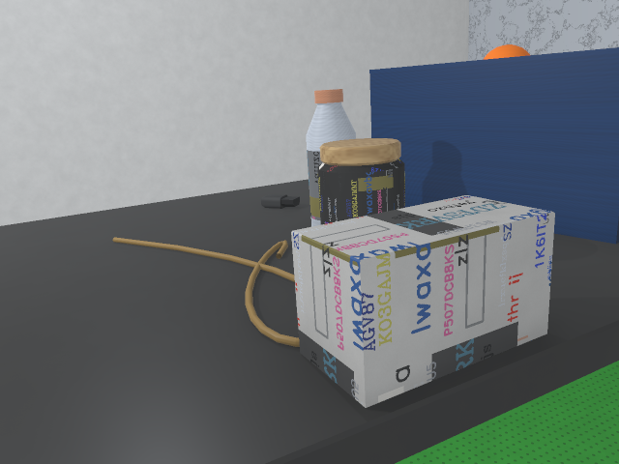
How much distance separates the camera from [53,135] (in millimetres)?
2612

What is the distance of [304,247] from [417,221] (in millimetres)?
66

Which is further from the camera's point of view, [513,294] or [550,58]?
[550,58]

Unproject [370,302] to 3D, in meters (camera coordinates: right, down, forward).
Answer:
(0.029, 0.033, 0.245)

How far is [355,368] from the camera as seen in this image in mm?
259

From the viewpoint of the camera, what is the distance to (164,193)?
2.938 metres

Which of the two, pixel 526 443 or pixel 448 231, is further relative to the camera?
pixel 526 443

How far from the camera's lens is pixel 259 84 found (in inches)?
121.02

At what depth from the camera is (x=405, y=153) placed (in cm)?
64.0

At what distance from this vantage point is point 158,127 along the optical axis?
9.336 ft

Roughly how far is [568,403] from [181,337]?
4.660 ft

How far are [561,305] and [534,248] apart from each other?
0.086m

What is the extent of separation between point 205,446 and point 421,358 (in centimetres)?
11.4

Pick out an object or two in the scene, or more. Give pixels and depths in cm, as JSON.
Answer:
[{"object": "box", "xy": [421, 291], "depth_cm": 26.0}]

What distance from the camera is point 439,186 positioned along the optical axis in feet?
2.006

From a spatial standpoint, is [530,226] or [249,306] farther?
[249,306]

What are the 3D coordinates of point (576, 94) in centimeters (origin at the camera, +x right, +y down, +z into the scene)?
(24.1, -12.4, 47.3)

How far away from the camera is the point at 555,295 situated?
0.375m
